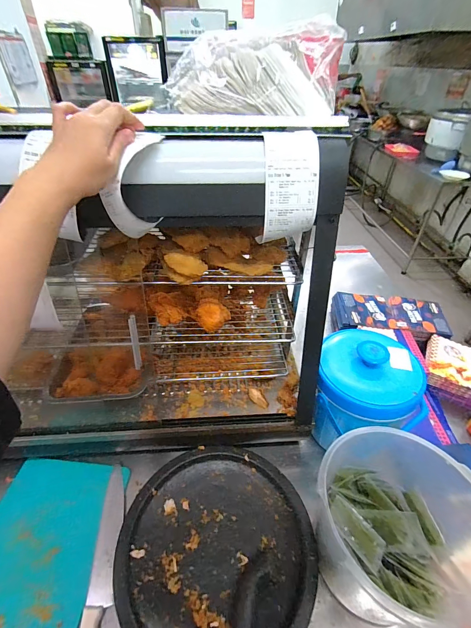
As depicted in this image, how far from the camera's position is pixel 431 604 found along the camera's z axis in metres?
0.434

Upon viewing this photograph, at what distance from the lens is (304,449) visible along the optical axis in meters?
0.745

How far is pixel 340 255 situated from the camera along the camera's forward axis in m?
1.574

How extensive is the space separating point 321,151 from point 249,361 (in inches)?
20.06

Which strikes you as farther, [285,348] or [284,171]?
[285,348]

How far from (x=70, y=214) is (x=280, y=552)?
673 millimetres

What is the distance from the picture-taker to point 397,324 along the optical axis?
0.983 meters

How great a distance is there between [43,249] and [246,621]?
23.69 inches

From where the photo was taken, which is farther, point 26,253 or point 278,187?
point 278,187

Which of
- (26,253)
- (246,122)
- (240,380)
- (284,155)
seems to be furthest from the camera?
(240,380)

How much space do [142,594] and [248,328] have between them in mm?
601

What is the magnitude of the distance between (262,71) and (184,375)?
0.625 meters

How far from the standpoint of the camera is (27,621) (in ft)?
1.628

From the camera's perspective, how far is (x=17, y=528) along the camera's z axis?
0.560m

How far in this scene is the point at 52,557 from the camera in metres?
0.564

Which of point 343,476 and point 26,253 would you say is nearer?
point 26,253

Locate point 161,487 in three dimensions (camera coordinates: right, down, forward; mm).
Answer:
(-153, 358, 625)

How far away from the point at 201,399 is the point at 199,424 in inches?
2.26

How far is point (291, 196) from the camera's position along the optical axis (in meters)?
0.452

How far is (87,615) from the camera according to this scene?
19.88 inches

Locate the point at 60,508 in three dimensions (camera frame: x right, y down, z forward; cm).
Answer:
(-35.9, 40.0, 62.2)

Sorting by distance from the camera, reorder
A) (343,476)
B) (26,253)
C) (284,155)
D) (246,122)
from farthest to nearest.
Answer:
(343,476) > (246,122) > (284,155) > (26,253)

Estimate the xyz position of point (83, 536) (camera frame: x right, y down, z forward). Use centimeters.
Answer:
(-30.8, 44.9, 61.1)
